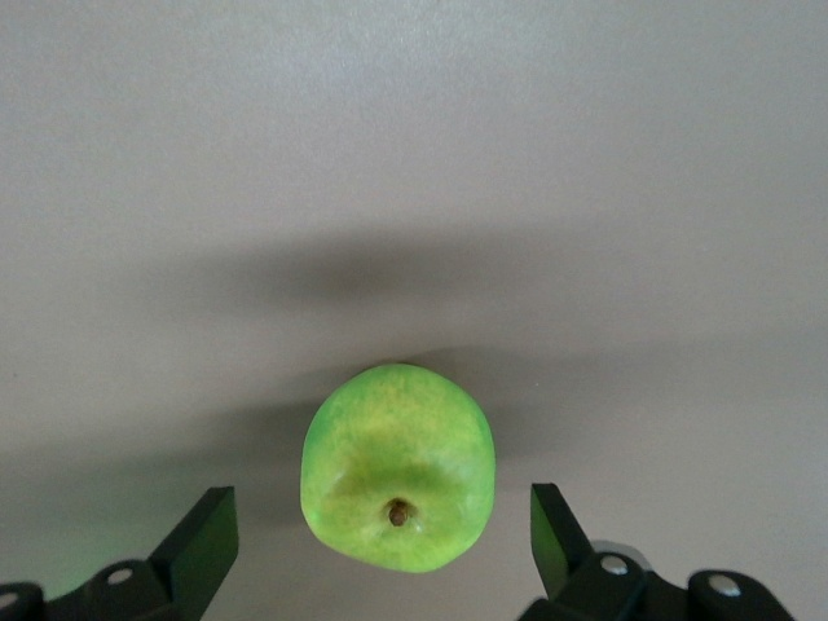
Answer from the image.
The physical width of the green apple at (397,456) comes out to 74 mm.
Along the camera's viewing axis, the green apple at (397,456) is 175 mm out.
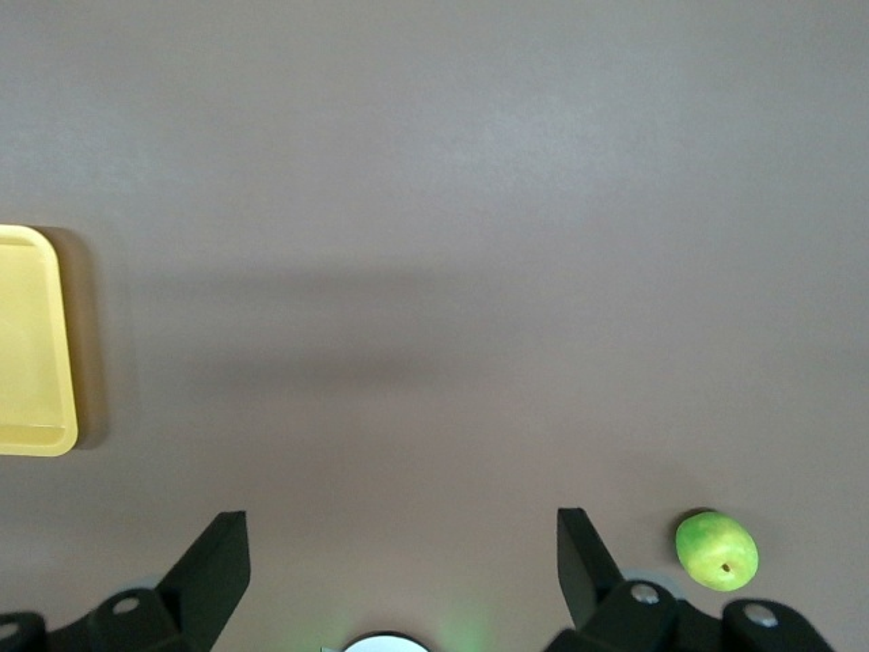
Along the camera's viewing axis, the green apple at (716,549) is 572 mm out.
